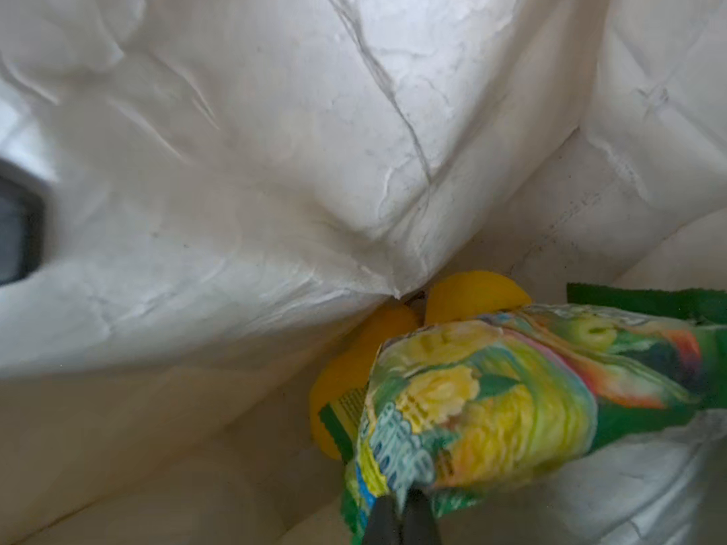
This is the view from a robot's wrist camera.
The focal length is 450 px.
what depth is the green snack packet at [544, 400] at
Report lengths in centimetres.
10.2
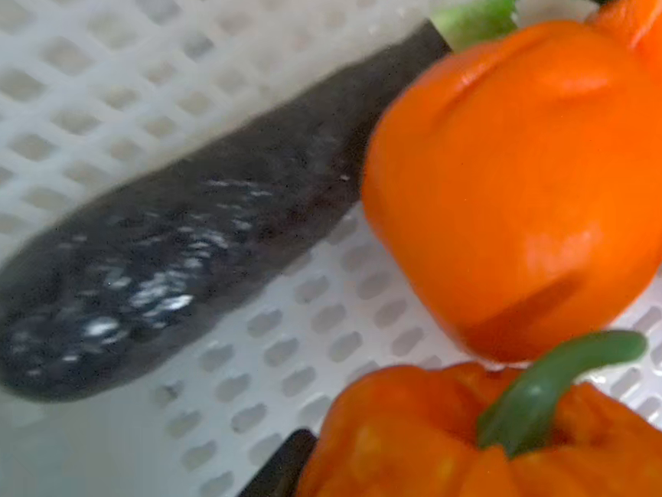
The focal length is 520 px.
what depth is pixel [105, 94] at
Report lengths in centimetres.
13.7
